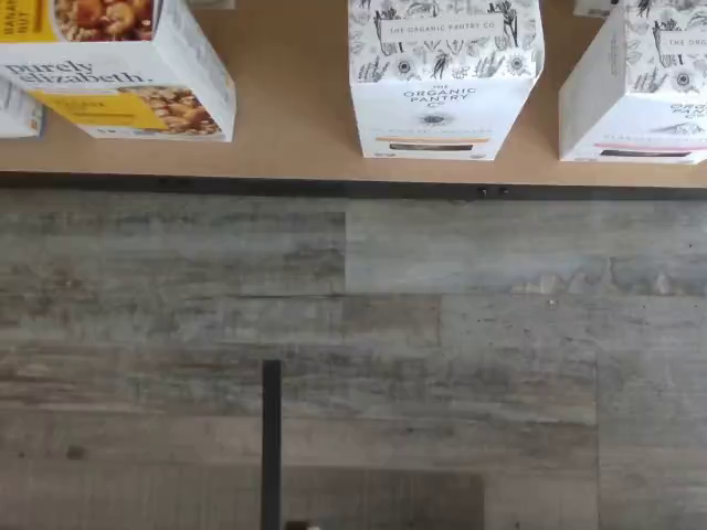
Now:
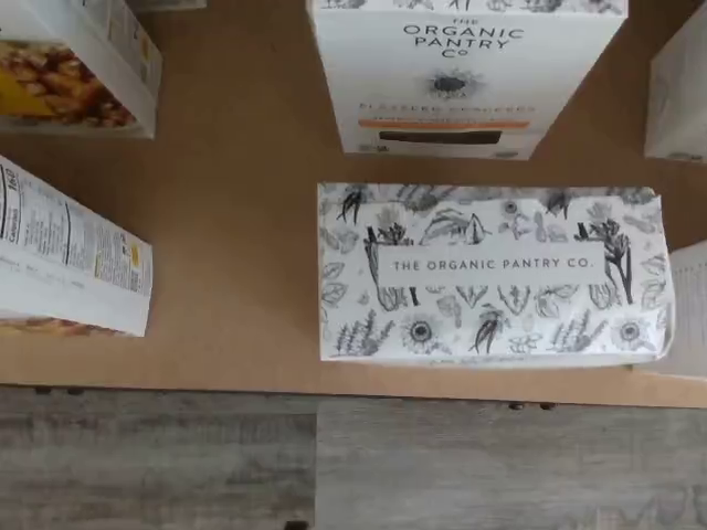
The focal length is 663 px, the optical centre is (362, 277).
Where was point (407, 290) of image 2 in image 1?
[397, 44]
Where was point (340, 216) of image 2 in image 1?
[361, 5]
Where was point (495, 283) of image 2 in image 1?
[444, 38]
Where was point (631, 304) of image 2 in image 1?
[517, 47]
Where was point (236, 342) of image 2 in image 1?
[292, 146]
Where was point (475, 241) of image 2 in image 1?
[434, 15]
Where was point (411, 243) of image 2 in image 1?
[399, 18]
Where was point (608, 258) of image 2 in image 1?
[505, 22]
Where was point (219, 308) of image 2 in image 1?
[280, 123]
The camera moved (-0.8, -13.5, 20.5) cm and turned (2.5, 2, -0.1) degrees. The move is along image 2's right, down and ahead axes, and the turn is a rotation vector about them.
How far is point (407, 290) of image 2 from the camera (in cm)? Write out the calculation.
In image 1: (397, 44)
Lens distortion: small
With the camera's turn undone = (397, 44) rotated by (-2.5, -2, 0.1) degrees = (374, 76)
Shift in y = 76 − 290 = -214 px
Pixels from centre = 76 − 277 = -201 px
Depth = (focal length × move down − pixels from centre × move ahead) / shift = (663 × (-13.5) − (-201) × 20.5) / (-214) = (-8950.5 − (-4120.5)) / (-214) = -4830 / (-214) = 22.6 cm
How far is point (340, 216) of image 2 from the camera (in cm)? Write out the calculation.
In image 1: (361, 5)
Lens distortion: small
With the camera's turn undone = (361, 5) rotated by (-2.5, -2, 0.1) degrees = (338, 38)
Shift in y = 38 − 216 = -178 px
Pixels from centre = 38 − 277 = -239 px
Depth = (focal length × move down − pixels from centre × move ahead) / shift = (663 × (-13.5) − (-239) × 20.5) / (-178) = (-8950.5 − (-4899.5)) / (-178) = -4051 / (-178) = 22.8 cm
